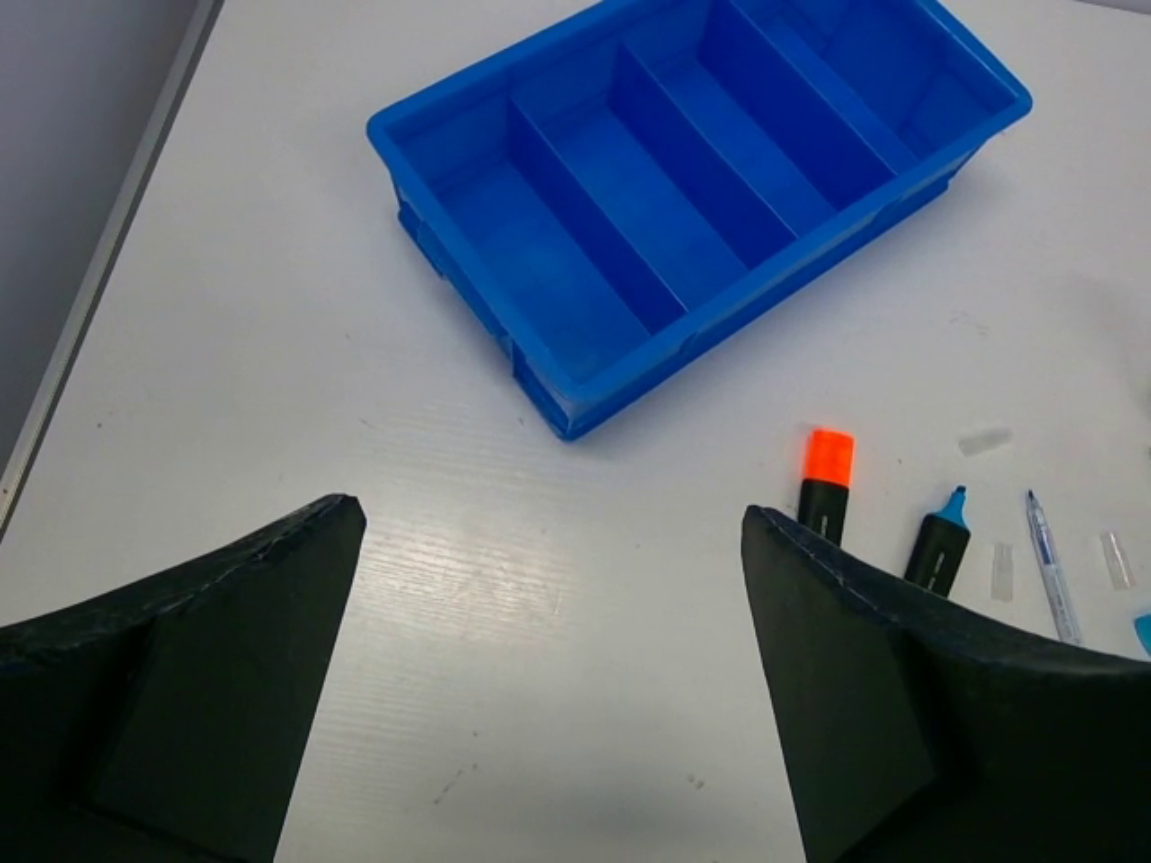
width across the orange cap:
25 millimetres
the orange cap distance from lens:
415 millimetres
